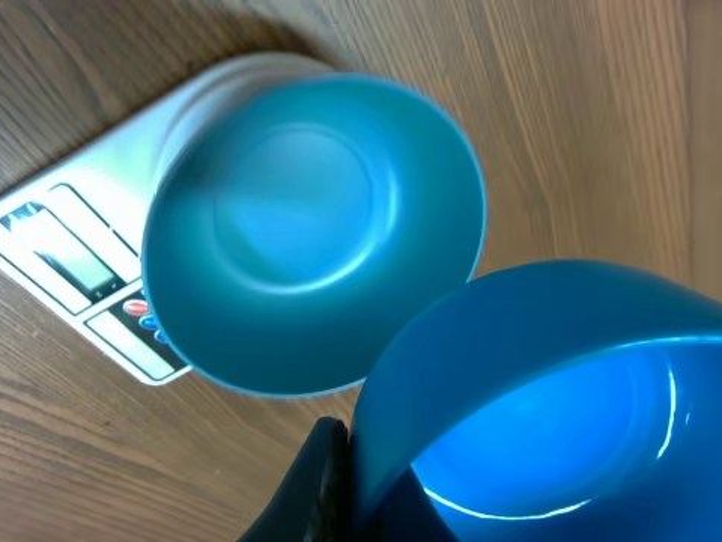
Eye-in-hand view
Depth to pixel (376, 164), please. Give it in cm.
28 cm
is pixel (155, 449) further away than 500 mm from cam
no
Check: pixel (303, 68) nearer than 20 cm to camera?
no
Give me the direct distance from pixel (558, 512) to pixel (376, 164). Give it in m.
0.21 m
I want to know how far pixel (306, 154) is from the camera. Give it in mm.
273 mm
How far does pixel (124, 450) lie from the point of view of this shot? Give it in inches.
14 in
